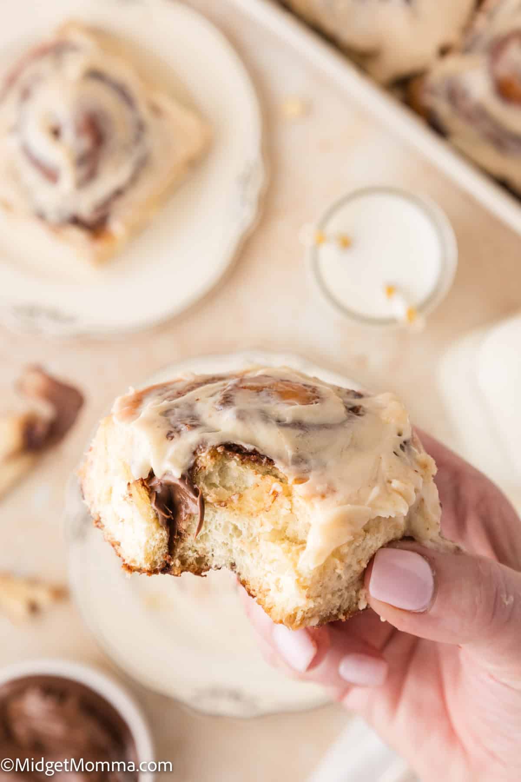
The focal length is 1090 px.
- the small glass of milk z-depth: 20.5 in
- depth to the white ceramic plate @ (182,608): 20.6 in
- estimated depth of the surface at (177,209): 21.2 in
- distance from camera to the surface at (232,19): 21.3 in
